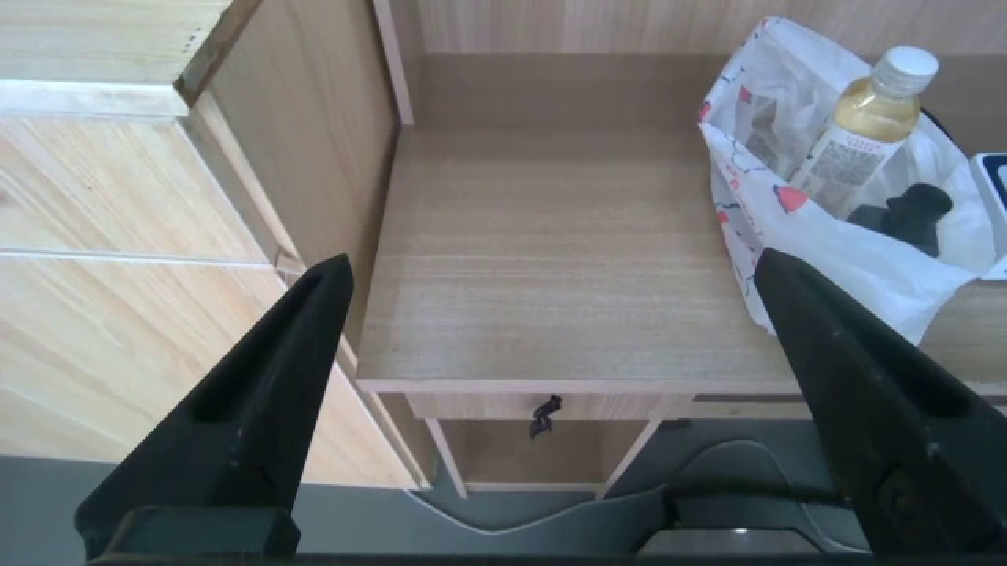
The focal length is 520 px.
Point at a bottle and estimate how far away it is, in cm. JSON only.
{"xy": [875, 117], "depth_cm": 42.2}
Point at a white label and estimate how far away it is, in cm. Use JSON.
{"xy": [847, 156], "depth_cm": 45.1}
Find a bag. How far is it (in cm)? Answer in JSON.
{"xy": [789, 73], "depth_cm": 55.1}
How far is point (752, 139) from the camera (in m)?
0.58
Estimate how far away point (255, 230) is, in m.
0.35
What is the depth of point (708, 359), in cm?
45.4
